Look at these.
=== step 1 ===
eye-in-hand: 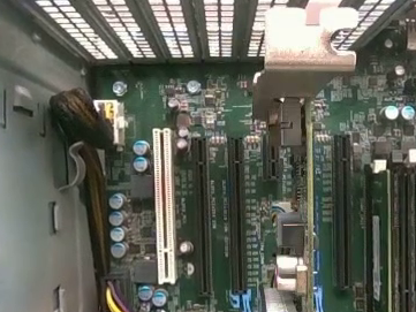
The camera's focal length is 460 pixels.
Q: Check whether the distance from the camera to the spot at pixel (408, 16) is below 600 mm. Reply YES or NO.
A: YES.
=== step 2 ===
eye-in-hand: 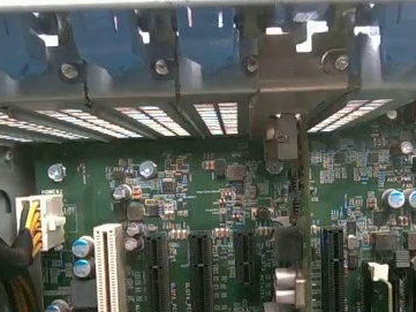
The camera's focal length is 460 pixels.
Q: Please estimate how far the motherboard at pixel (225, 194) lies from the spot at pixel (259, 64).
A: Roughly 115 mm.
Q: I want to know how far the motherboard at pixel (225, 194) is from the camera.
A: Roughly 212 mm.
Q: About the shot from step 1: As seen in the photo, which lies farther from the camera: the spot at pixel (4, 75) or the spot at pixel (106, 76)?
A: The spot at pixel (106, 76).
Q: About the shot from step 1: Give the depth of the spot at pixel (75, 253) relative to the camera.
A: Roughly 234 mm.
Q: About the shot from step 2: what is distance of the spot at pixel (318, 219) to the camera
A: Roughly 208 mm.
